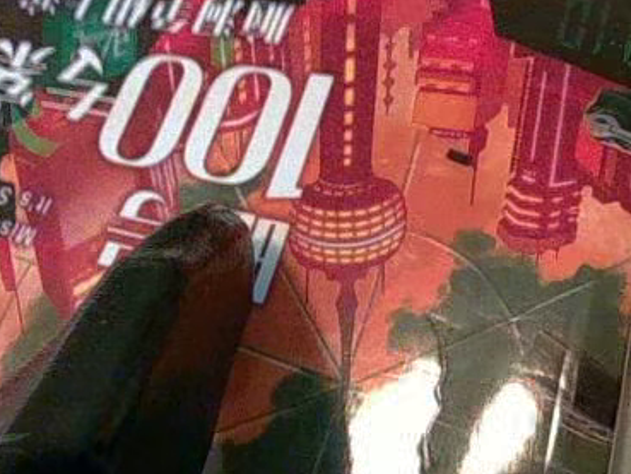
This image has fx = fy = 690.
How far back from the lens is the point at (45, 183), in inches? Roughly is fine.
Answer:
5 inches
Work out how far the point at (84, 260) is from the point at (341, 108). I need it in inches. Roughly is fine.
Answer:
2 inches
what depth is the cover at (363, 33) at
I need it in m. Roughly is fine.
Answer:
0.12 metres
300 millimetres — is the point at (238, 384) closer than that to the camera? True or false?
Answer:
True
